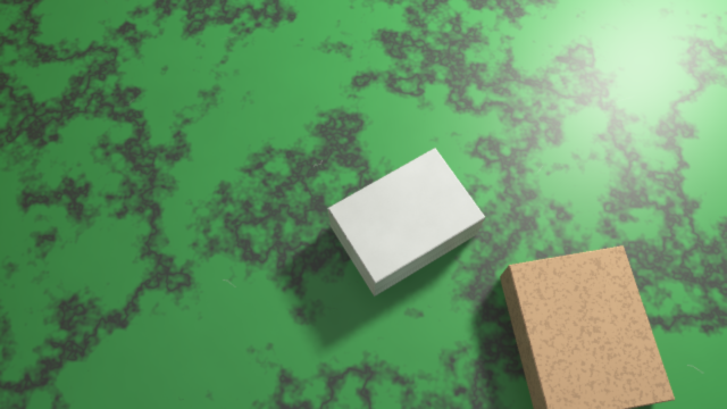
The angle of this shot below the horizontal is 69°.
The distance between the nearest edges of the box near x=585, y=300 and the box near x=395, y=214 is 3.9 centimeters.
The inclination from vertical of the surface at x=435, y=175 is 90°.
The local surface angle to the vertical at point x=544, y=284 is 90°.
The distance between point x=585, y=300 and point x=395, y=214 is 15.4 centimeters.
